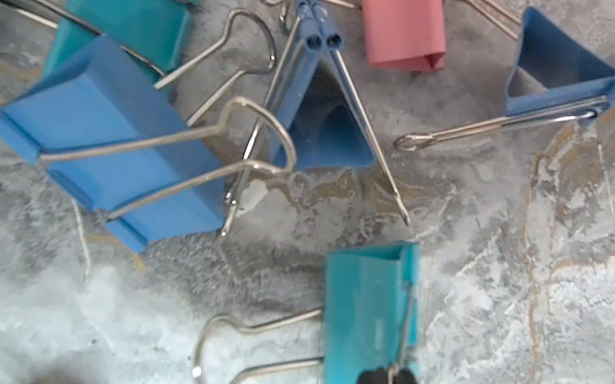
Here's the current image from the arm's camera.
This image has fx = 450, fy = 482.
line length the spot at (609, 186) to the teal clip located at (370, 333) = 11.1 centimetres.
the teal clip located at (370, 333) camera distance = 13.8 centimetres.
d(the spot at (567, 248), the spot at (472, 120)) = 6.1 centimetres.
